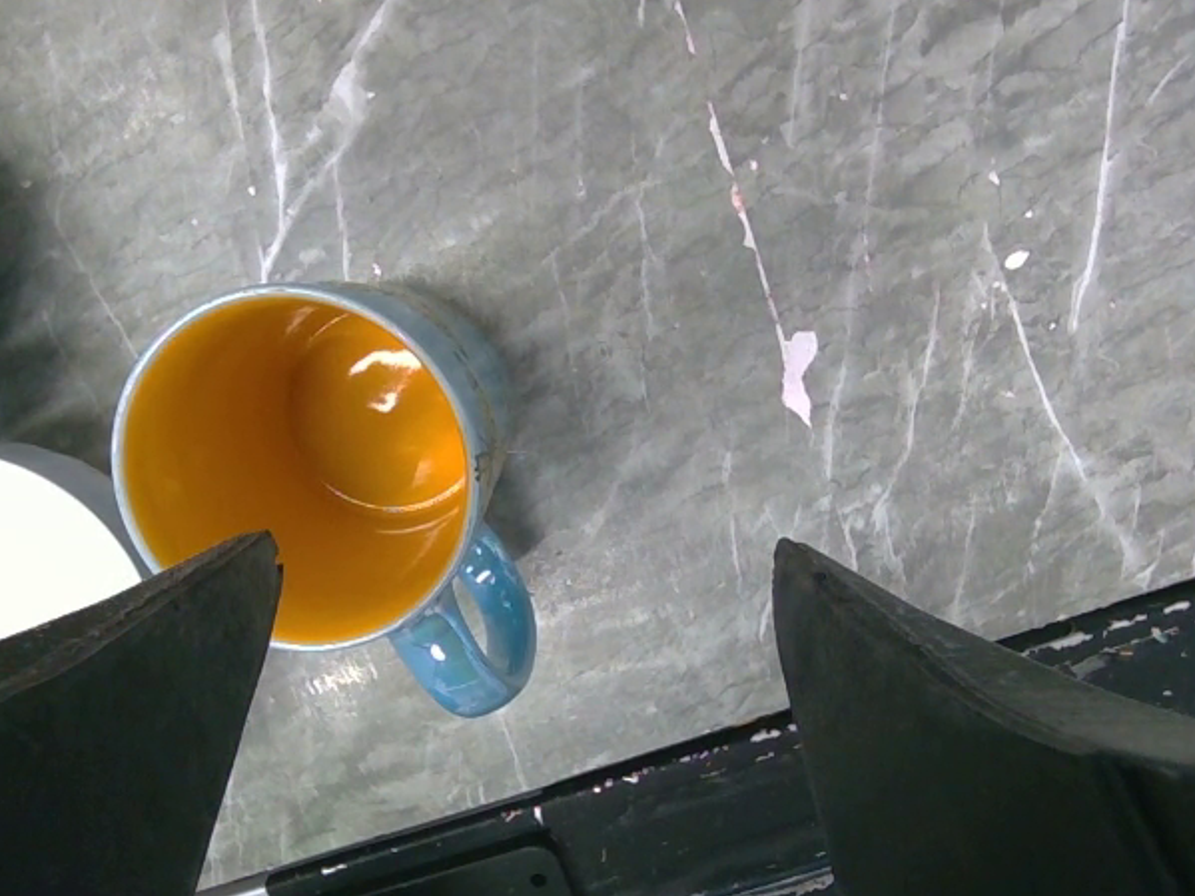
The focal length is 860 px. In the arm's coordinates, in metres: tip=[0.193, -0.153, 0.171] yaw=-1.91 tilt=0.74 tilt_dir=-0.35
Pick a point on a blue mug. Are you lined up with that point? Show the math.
Blue mug: pixel (314, 404)
Going straight down, the gripper lands at: (534, 438)
Gap right in the image: about -0.076 m
Gap up in the image: about 0.012 m
Image right, in the arm's axes = (cos(yaw), sin(yaw)) = (cos(-1.91), sin(-1.91)) = (-0.333, -0.943)
Image up, in the arm's axes = (-sin(yaw), cos(yaw)) = (0.943, -0.333)
Move = gap right * image right + gap up * image up = -0.076 * (-0.333, -0.943) + 0.012 * (0.943, -0.333) = (0.037, 0.068) m
Goal = tip + move = (0.193, -0.153) + (0.037, 0.068) = (0.230, -0.085) m
Length of the move = sqrt(0.037^2 + 0.068^2) = 0.077 m
Lined up (within 0.02 m)? 0.077 >= 0.02, so no
